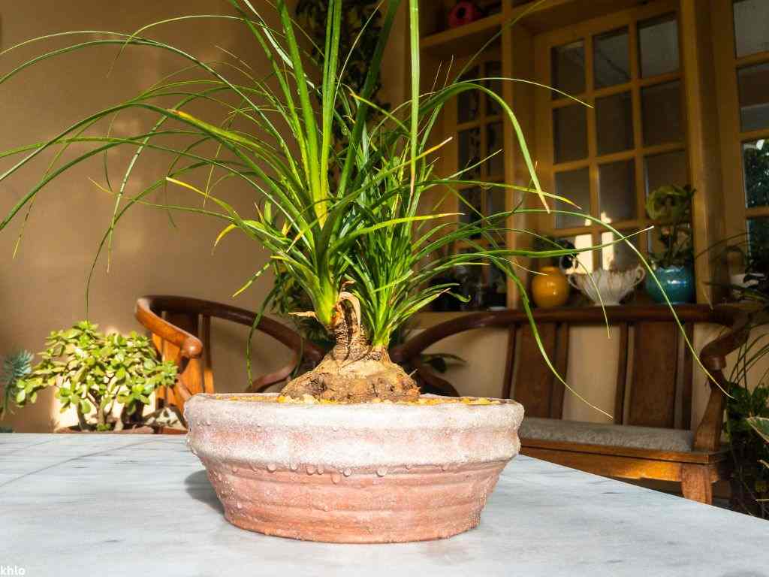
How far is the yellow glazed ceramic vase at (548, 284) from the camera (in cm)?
304.7
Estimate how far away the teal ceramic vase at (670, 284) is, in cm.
267.2
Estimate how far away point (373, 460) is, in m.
0.44
